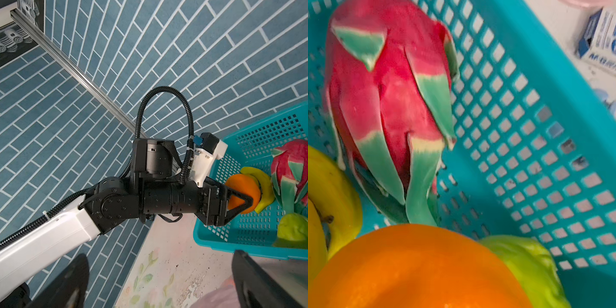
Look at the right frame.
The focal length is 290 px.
Question: Need the closer of pixel x=378, y=123 and pixel x=614, y=106 to the camera.
1) pixel x=378, y=123
2) pixel x=614, y=106
Answer: 1) pixel x=378, y=123

Question: Less than 300 mm from the camera: is that where pixel x=424, y=157 is?
1) No
2) Yes
Answer: 2) Yes

Question: From this vantage point, how far off is pixel x=314, y=209?
1) 345 mm
2) 737 mm
3) 161 mm
Answer: 3) 161 mm

Question: Give me the direct distance from pixel x=378, y=123 to pixel x=515, y=102.
1) 55 mm
2) 81 mm
Answer: 2) 81 mm

Question: From where this photo was taken, how far away is pixel x=540, y=148?
1) 111 mm
2) 507 mm
3) 184 mm
4) 305 mm
Answer: 3) 184 mm

Question: Now find how far pixel x=540, y=148 is from pixel x=614, y=106.
1) 44 mm
2) 217 mm
3) 127 mm
4) 75 mm
Answer: 3) 127 mm

